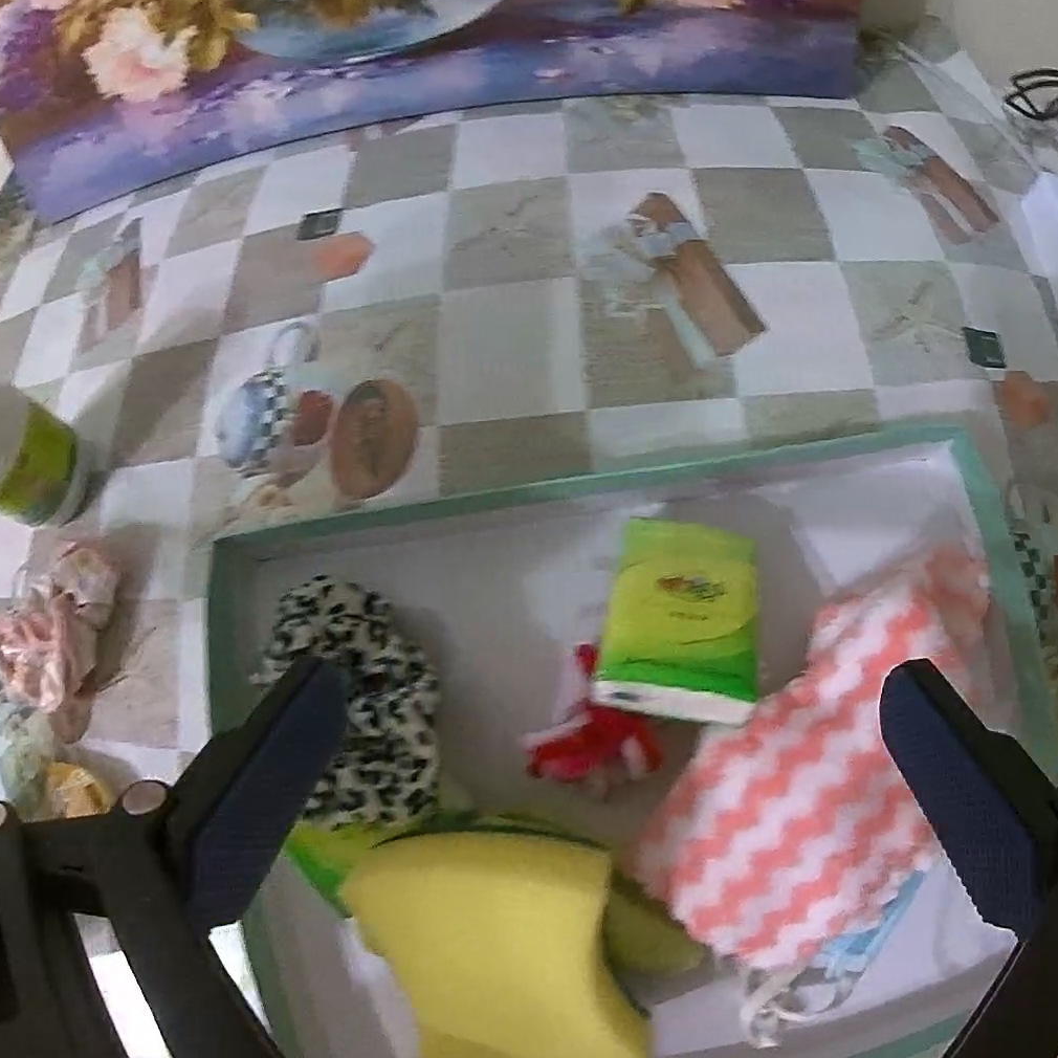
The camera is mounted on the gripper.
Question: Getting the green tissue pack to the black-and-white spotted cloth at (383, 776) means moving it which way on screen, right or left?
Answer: Left.

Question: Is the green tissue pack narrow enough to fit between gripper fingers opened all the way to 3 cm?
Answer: No.

